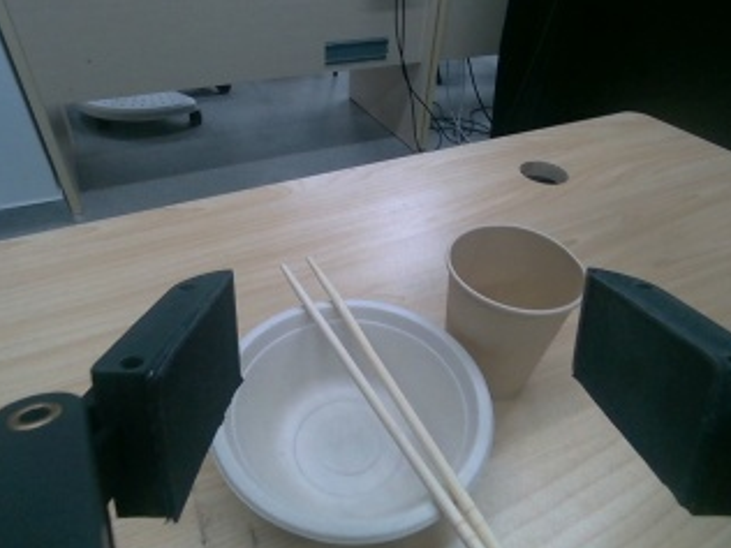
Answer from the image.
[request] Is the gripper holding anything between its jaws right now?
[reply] No, the jaws are open and not gripping anything.
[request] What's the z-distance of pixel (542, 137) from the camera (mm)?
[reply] Somewhere near 594 millimeters.
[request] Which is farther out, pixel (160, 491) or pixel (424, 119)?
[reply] Farther: pixel (424, 119)
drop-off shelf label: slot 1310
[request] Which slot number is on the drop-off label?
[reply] Slot 1310
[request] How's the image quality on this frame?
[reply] A bit soft and dim
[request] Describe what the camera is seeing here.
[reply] A black two-jaw gripper is over a light wood table holding a white bowl with a pair of chopsticks across it and a tan paper cup beside it.
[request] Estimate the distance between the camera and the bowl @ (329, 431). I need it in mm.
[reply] Roughly 271 millimeters.
